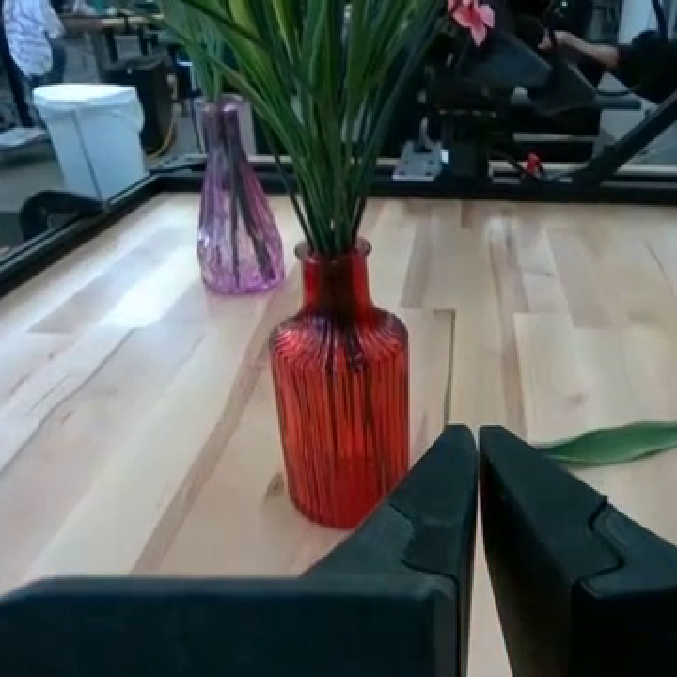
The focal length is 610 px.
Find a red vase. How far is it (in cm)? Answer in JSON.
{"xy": [339, 345], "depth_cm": 24.0}
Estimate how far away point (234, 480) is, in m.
0.303
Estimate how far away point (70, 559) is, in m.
0.260
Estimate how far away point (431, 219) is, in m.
0.646
